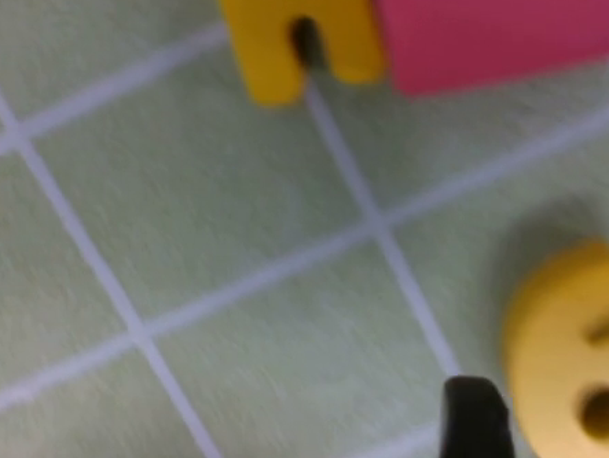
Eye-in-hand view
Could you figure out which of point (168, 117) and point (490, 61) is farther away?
I think point (168, 117).

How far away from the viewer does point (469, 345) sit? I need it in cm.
It's 15.9 cm away.

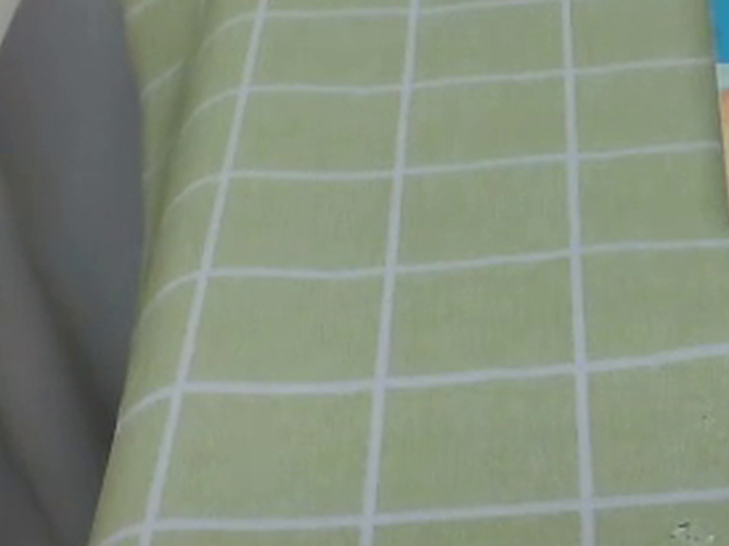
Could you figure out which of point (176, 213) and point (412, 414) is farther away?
I think point (176, 213).

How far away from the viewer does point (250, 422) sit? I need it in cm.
It's 38.4 cm away.

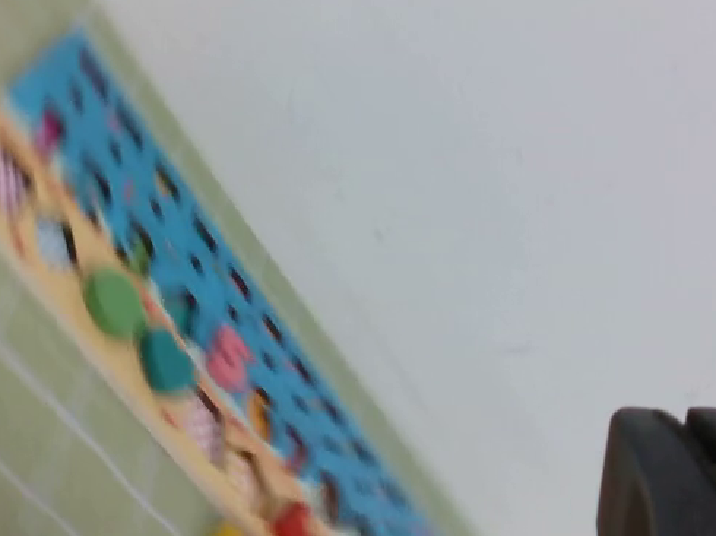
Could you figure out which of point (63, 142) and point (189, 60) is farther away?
I think point (189, 60).

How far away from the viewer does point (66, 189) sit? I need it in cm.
It's 43.7 cm away.

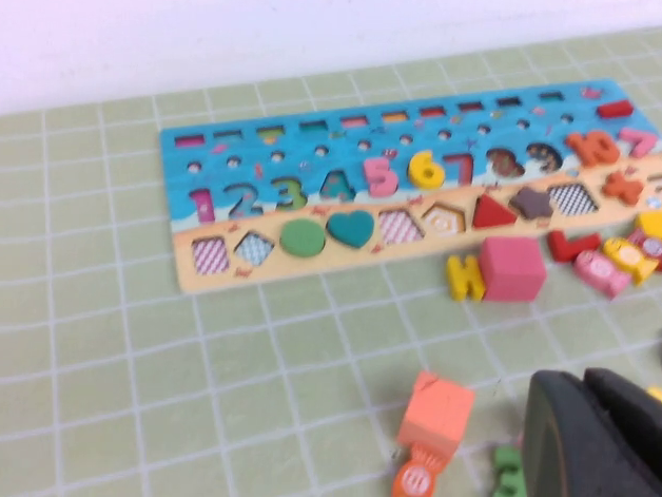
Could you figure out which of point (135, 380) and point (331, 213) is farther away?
I think point (331, 213).

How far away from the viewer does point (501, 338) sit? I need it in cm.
It's 46.3 cm away.

